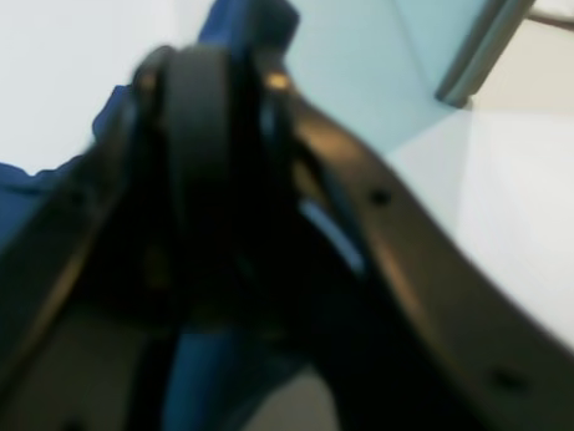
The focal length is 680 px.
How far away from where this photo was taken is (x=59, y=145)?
34.7 centimetres

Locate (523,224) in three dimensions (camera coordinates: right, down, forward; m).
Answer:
(0.126, 0.004, 0.382)

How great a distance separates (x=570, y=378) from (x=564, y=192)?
0.365m

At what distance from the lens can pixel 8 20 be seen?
38.0cm

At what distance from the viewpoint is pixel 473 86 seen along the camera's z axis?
40.1cm

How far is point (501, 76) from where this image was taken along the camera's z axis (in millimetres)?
437

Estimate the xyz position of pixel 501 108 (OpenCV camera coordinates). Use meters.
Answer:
(0.129, -0.066, 0.423)

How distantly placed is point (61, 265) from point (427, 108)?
0.363 meters

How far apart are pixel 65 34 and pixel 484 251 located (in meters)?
0.264

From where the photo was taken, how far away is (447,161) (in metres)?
0.395

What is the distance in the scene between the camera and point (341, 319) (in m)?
0.083

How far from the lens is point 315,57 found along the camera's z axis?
16.39 inches

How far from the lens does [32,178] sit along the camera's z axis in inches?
12.96

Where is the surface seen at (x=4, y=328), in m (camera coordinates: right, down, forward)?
(-0.027, 0.010, 0.063)

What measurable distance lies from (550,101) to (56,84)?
300mm

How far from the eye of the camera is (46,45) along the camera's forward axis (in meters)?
0.378
